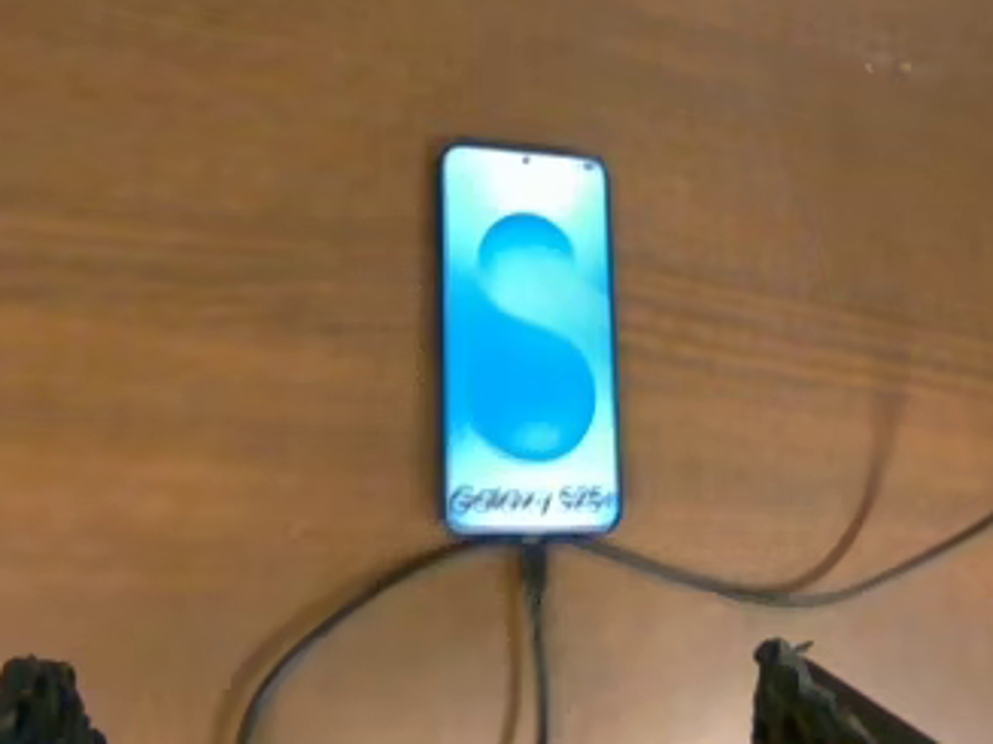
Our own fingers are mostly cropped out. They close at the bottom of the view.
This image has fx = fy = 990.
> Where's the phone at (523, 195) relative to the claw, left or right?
Right.
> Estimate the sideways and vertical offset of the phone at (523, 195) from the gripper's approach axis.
Right: 0.040 metres, down: 0.046 metres.
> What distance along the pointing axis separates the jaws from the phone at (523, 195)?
Approx. 0.327 metres.
